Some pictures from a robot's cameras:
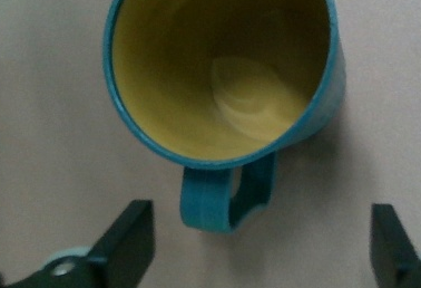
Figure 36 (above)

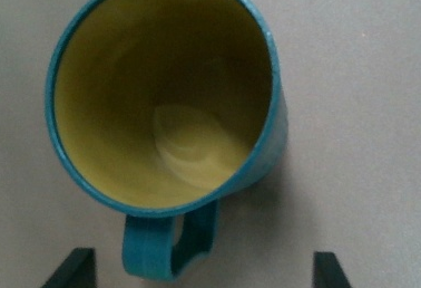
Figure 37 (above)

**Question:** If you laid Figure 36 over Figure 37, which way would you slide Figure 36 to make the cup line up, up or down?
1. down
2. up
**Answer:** 1

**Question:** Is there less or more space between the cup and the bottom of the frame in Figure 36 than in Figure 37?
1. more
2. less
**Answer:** 1

